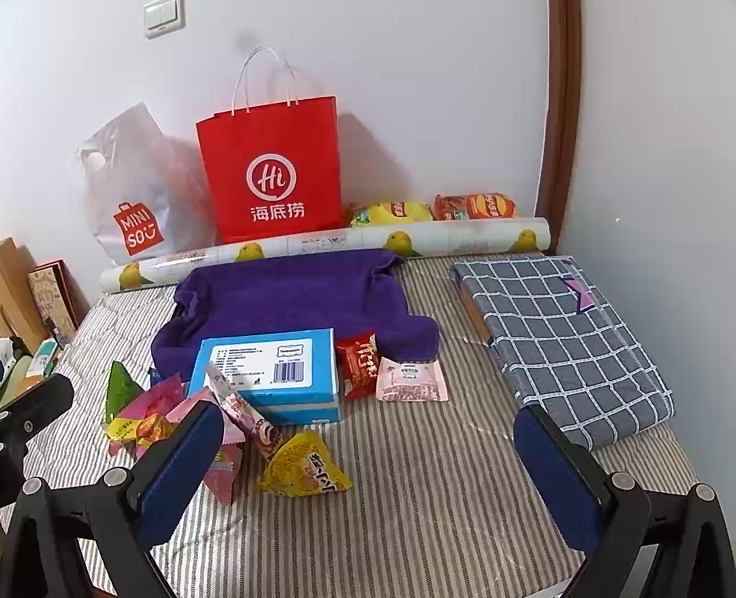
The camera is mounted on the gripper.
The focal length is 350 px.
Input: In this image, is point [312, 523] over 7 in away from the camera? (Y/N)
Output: Y.
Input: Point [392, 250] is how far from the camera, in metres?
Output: 0.564 m.
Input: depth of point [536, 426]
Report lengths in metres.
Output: 0.092 m.
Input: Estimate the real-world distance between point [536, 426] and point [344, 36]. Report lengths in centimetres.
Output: 66.9 cm.
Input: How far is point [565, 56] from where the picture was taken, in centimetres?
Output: 49.3 cm.
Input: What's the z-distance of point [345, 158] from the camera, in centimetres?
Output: 64.6 cm.
